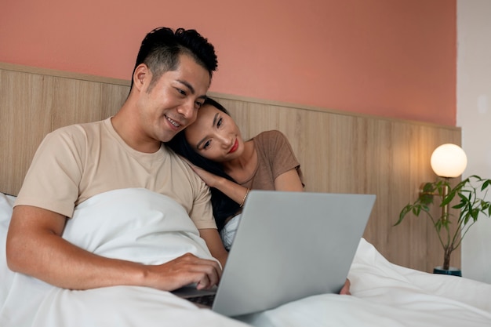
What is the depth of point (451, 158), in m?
2.494
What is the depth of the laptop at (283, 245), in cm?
91.4
